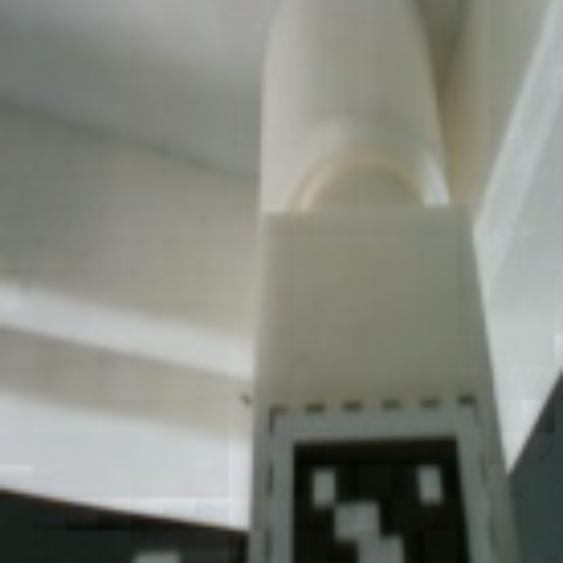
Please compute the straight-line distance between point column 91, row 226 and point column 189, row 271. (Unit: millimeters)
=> 19
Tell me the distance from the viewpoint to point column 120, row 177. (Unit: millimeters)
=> 131
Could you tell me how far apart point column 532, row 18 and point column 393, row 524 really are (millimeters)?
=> 53
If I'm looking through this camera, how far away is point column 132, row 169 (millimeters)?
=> 132
